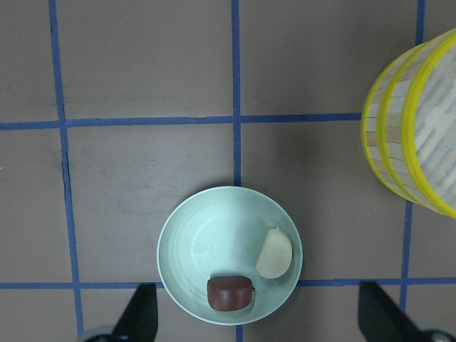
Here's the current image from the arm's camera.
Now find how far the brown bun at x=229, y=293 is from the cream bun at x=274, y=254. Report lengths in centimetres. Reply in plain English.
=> 8.0 cm or so.
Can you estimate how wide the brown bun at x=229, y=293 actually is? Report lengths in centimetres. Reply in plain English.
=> Maybe 6.2 cm.
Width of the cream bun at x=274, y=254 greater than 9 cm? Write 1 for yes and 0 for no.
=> 0
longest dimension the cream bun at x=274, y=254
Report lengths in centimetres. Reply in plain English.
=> I'd guess 6.4 cm.
